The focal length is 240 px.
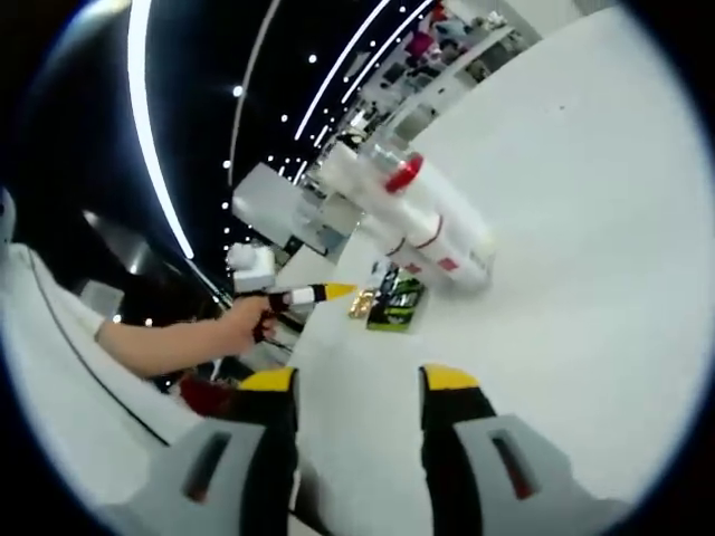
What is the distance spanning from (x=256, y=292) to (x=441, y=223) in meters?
0.27

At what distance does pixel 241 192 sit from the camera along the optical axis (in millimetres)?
4068

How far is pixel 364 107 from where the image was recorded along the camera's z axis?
15.188 feet

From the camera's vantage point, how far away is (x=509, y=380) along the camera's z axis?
4.93 inches

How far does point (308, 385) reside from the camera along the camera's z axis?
0.39 metres

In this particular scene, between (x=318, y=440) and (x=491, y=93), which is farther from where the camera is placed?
(x=491, y=93)

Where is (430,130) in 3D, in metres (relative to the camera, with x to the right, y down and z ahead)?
(0.274, -0.518, 0.760)

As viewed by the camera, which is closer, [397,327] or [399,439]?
[399,439]

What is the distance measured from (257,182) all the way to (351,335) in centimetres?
469.3

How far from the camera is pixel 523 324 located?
0.14 metres

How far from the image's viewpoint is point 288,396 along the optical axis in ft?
0.26

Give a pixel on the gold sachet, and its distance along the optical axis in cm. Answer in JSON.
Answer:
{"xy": [363, 303], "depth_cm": 41.0}

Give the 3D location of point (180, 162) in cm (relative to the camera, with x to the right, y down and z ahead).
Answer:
(-244.1, -140.3, 226.8)

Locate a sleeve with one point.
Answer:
(78,369)

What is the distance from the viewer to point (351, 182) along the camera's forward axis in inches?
8.58

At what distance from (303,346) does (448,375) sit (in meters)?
0.52

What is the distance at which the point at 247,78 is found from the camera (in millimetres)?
1972

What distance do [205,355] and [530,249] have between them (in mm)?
416

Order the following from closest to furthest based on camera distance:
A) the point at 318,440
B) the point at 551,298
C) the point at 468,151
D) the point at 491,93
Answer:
the point at 551,298 → the point at 318,440 → the point at 468,151 → the point at 491,93
